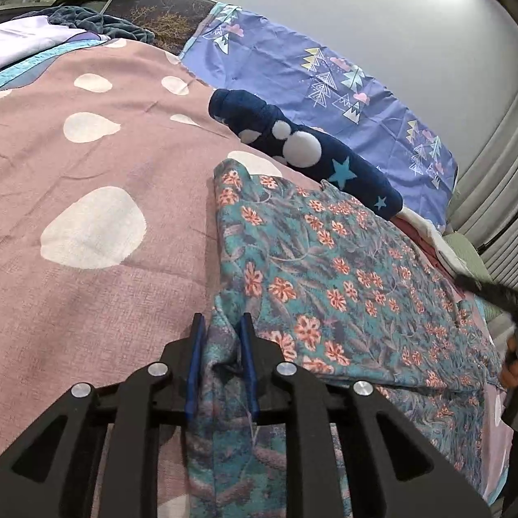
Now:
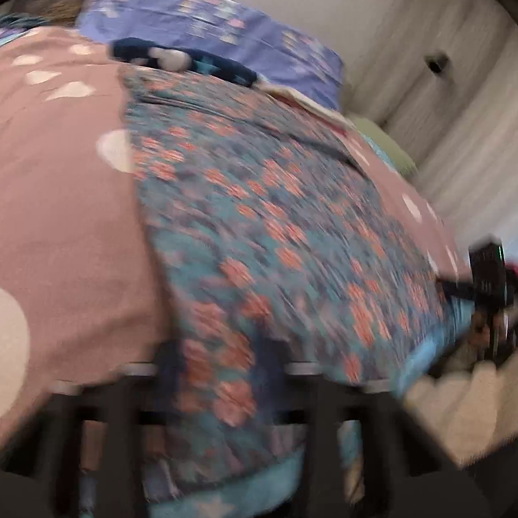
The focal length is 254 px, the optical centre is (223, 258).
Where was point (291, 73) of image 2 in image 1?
[409, 174]
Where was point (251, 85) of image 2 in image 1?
[394, 217]
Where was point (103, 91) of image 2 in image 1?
[171, 253]
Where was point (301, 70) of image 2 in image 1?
[419, 171]
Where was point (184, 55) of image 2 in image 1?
[317, 144]
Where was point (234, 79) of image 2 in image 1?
[376, 204]
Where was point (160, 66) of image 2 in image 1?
[284, 155]
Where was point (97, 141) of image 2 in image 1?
out of view
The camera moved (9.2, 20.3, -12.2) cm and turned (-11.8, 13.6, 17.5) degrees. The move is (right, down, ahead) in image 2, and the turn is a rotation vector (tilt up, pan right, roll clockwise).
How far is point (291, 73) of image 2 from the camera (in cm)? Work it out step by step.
Match in image 1: (409, 174)
Lens distortion: too large to triangulate
Estimated depth ≈ 104.2 cm
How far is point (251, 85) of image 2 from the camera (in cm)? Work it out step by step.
Match in image 1: (394, 217)
Lens distortion: too large to triangulate
Estimated depth ≈ 53.0 cm
